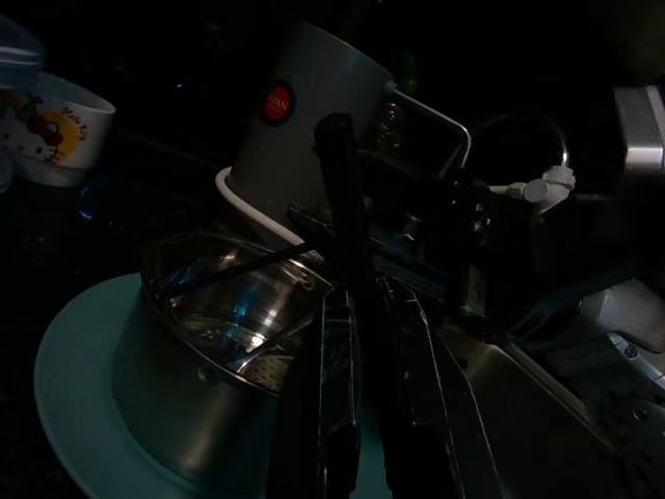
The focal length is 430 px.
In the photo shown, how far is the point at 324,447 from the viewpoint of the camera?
0.208ft

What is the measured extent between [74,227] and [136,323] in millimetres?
200

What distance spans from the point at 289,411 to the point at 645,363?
215mm

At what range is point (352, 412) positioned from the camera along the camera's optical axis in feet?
0.222

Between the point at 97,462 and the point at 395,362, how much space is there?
0.525 feet

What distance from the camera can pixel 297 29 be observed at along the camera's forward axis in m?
0.424

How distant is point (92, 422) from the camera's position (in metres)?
0.185

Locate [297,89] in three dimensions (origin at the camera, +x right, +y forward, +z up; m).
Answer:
(-0.039, 0.426, 0.157)

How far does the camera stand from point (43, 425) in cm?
16.8

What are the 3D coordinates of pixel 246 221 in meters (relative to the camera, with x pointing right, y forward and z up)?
(-0.095, 0.448, 0.025)

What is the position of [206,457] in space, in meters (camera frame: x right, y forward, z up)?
(-0.060, 0.192, -0.098)

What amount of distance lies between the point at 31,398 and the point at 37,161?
0.841ft

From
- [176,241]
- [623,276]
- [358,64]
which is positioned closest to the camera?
[623,276]

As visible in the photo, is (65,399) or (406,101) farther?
(406,101)

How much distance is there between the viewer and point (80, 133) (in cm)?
37.3

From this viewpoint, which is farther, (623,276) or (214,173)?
(214,173)

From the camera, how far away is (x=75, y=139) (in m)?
0.372

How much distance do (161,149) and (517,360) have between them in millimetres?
627

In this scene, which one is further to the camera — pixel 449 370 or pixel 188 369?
pixel 188 369

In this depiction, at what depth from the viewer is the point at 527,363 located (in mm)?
696

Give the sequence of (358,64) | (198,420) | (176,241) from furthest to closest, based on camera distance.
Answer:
(358,64)
(176,241)
(198,420)

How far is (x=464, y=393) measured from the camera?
71mm

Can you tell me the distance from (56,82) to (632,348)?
0.496m
